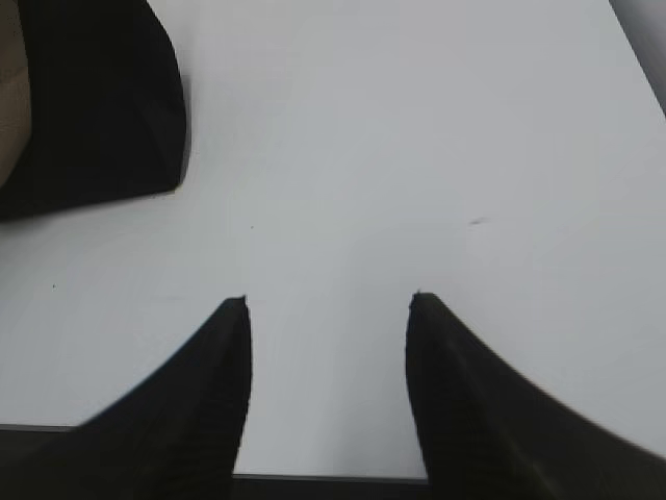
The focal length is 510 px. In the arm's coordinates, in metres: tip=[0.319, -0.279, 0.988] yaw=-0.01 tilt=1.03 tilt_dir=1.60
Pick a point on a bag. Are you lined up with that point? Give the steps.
Bag: at (94, 104)
Spot straight below the gripper: (351, 481)
Error right in the image ≈ -0.174 m
Error up in the image ≈ 0.237 m
Image right, in the arm's axes = (cos(yaw), sin(yaw)) = (cos(-0.01), sin(-0.01)) = (1.000, -0.010)
Image up, in the arm's axes = (-sin(yaw), cos(yaw)) = (0.010, 1.000)
Move = error right * image right + error up * image up = -0.174 * (1.000, -0.010) + 0.237 * (0.010, 1.000) = (-0.172, 0.239) m
Target = tip + move = (0.319, -0.279) + (-0.172, 0.239) = (0.147, -0.040) m
Distance to move = sqrt((-0.172)^2 + 0.239^2) = 0.294 m
Lined up (within 0.02 m)? 0.294 >= 0.02, so no
